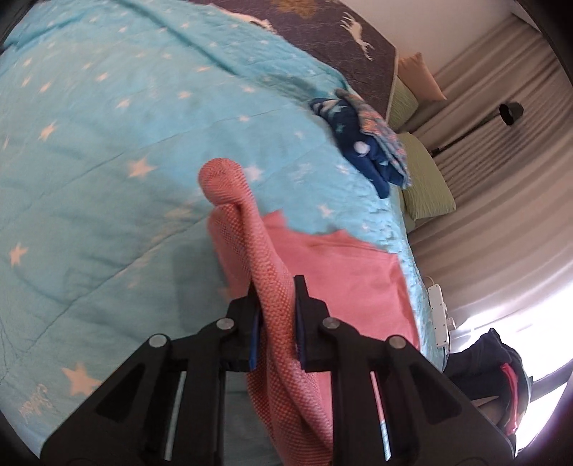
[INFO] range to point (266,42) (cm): 53.3
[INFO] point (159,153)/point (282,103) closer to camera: point (159,153)
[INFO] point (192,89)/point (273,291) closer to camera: point (273,291)
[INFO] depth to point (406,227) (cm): 100.6
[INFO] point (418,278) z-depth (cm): 60.4
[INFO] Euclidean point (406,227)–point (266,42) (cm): 104.0
